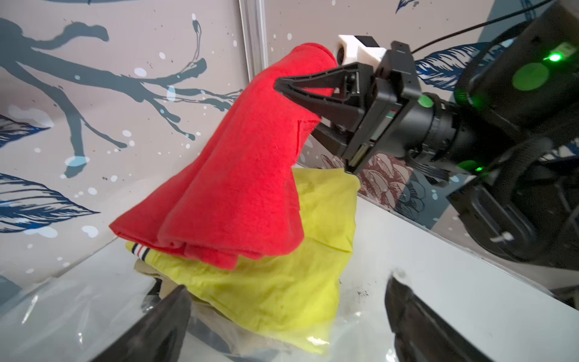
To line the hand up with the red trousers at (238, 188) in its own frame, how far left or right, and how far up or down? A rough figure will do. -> In gripper coordinates, pointing the fingers straight at the red trousers at (238, 188) calls for a shift of 3 centimetres to the left and 2 centimetres up.
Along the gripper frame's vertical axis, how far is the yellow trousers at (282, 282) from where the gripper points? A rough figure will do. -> The up/down move of the end effector in its own frame that lines it up with the yellow trousers at (282, 282) is 12 centimetres down.
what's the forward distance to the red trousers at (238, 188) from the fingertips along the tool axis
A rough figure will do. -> For the fingertips to be even with the red trousers at (238, 188), the arm must advance 5 centimetres.
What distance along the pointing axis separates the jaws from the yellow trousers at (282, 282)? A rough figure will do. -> Along the gripper's pointing direction, the yellow trousers at (282, 282) lies ahead of the fingertips by 10 centimetres.
